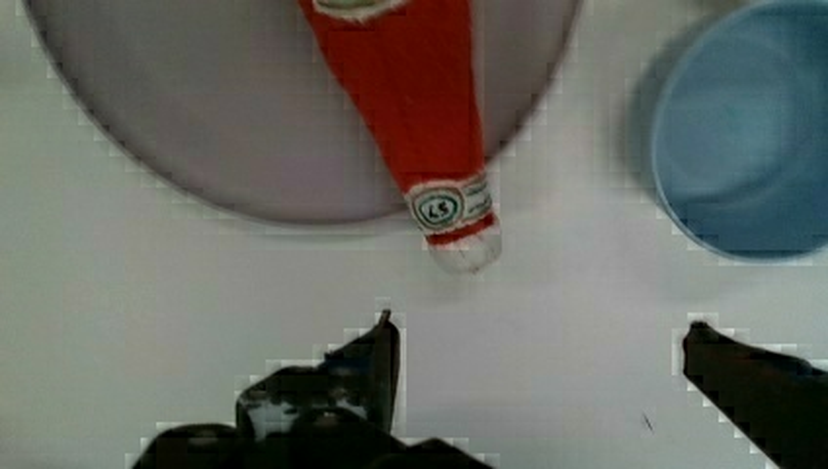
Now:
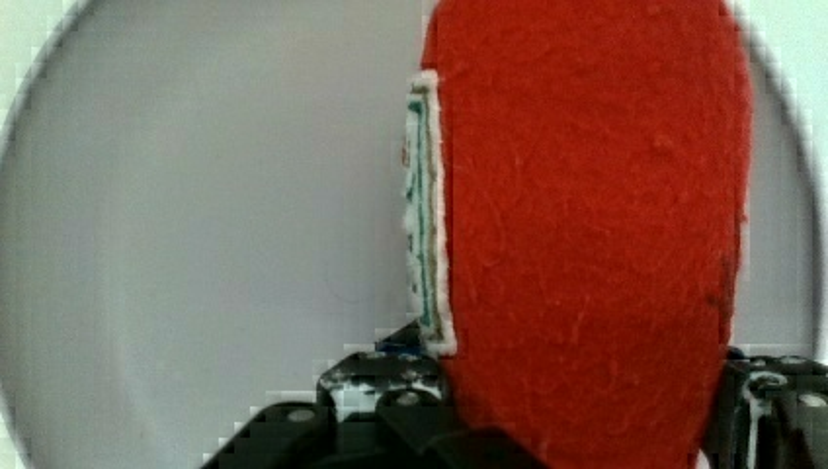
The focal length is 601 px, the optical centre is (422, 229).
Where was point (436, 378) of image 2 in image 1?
on the gripper
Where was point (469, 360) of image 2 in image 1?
moved
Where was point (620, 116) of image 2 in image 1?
out of view
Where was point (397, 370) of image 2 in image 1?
on the gripper
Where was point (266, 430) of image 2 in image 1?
on the gripper
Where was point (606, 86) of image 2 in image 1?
out of view
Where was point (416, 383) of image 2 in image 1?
on the gripper
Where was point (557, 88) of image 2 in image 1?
out of view
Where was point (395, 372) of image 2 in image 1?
on the gripper
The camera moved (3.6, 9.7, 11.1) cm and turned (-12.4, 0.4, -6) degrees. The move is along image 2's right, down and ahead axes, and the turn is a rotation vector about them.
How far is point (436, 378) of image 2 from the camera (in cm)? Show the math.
In image 1: it moves with the camera, so can't triangulate
Depth by eye ≈ 12.2 cm
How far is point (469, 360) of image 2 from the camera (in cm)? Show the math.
In image 1: it moved, so can't triangulate
Depth by eye ≈ 11.4 cm
